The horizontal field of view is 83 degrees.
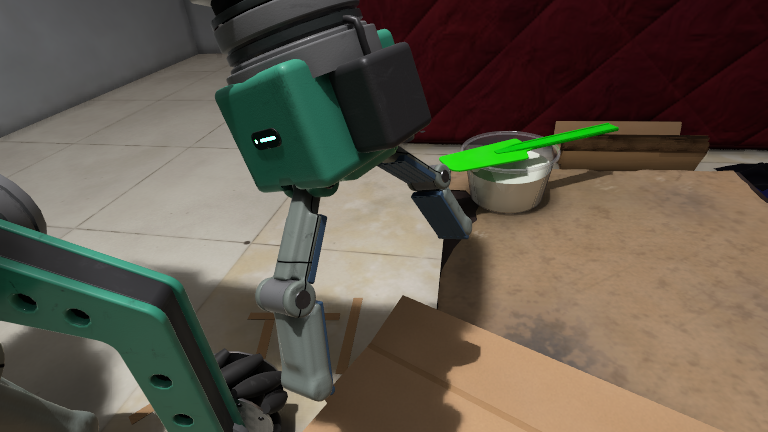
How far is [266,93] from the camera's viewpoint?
0.547 feet

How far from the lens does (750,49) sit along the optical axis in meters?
0.846

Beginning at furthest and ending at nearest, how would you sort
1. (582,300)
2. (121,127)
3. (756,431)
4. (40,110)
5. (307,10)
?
(40,110) → (121,127) → (582,300) → (756,431) → (307,10)

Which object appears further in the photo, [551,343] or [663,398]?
[551,343]

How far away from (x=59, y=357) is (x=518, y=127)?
961mm

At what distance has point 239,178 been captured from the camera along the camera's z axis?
3.368ft

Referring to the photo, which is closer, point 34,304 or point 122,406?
point 34,304

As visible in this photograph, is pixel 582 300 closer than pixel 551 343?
No

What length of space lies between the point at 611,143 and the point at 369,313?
0.595 metres

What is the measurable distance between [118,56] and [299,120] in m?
2.077

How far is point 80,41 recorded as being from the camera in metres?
1.654

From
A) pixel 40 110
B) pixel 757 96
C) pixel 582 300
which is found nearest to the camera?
pixel 582 300

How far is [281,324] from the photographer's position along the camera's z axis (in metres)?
0.184

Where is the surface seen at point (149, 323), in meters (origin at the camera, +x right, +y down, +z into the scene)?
(-0.161, 0.074, 0.300)

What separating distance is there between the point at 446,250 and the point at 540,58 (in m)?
0.636

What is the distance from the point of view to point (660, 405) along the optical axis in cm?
30.0

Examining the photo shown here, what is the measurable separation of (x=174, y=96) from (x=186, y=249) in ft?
3.587

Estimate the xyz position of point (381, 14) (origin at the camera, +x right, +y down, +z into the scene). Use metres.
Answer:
(-0.005, -0.440, 0.954)

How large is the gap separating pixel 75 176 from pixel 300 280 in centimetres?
119.6

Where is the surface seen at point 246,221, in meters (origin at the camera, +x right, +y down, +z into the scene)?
(-0.272, 0.011, 0.863)

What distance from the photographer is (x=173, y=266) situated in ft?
2.483

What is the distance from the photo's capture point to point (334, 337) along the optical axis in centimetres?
59.5

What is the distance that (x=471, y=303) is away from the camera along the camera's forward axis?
0.419 m
